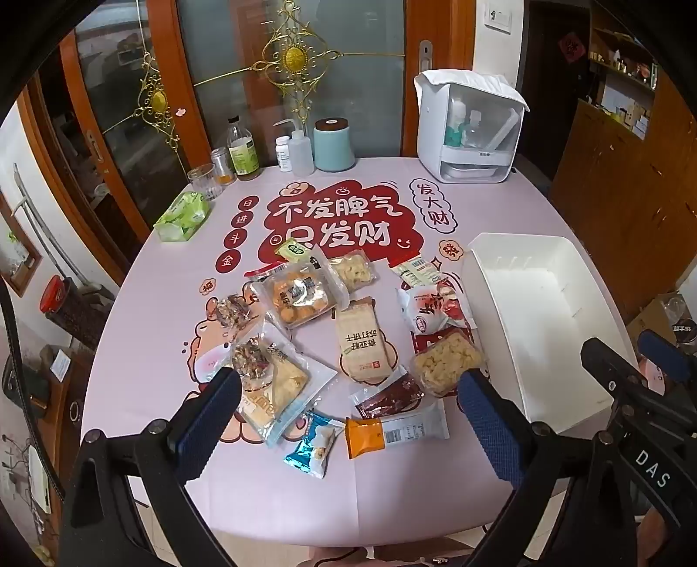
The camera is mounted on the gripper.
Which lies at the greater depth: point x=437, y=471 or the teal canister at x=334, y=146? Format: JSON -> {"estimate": "teal canister at x=334, y=146"}
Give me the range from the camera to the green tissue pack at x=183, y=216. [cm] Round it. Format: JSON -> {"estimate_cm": 55}
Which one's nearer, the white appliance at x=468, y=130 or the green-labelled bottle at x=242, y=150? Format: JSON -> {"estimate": "white appliance"}
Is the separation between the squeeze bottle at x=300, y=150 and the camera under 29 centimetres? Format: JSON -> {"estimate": false}
